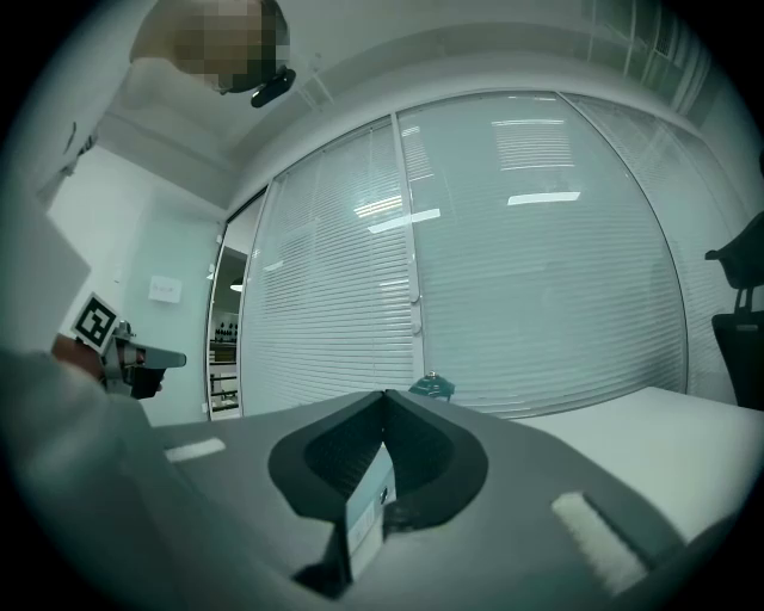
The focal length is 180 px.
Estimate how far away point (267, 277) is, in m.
0.92
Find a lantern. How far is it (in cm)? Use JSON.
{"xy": [430, 387], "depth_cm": 26.8}
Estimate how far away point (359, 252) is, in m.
0.70
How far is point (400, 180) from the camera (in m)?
0.67
